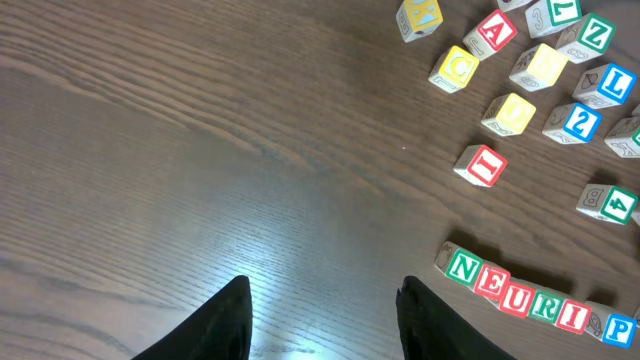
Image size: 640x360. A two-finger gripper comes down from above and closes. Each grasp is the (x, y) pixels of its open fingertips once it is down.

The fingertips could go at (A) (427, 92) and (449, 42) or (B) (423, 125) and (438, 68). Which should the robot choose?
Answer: A

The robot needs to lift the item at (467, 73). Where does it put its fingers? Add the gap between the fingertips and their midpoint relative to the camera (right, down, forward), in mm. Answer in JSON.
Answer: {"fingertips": [[425, 59], [470, 86]], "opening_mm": 53, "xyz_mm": [125, -107, 322]}

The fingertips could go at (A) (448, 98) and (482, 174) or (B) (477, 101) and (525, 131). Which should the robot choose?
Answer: B

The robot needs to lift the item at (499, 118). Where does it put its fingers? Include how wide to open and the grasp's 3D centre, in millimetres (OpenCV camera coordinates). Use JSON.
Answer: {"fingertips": [[479, 98], [524, 134]], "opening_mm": 60, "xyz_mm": [182, -65, 326]}

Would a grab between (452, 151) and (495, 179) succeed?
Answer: Yes

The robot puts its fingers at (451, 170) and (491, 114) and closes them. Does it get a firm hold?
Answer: No

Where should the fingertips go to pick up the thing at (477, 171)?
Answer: [[461, 197], [499, 141]]

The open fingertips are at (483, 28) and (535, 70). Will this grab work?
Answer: No

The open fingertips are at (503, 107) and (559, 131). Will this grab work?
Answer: No

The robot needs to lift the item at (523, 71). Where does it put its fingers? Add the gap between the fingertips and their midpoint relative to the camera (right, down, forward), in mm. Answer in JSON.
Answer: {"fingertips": [[503, 57], [560, 81]], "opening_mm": 64, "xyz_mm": [211, -112, 324]}

